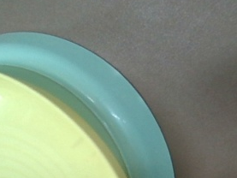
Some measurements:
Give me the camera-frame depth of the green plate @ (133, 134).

about 18.0 centimeters

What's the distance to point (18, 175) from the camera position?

about 20.1 centimeters

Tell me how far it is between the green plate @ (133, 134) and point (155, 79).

about 3.3 centimeters

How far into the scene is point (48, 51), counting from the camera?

about 19.7 centimeters

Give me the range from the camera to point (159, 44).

about 16.8 centimeters

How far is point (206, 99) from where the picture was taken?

about 16.2 centimeters

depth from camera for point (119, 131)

about 18.0 centimeters

